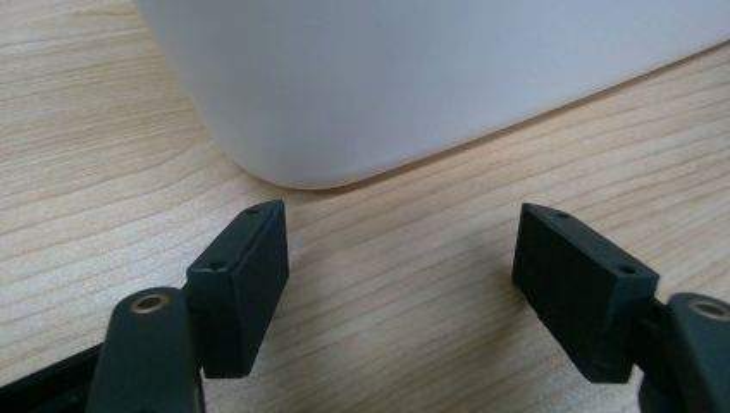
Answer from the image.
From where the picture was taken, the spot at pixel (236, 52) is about 68mm away.
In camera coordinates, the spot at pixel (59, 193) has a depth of 118mm.
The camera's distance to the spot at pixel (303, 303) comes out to 103mm.
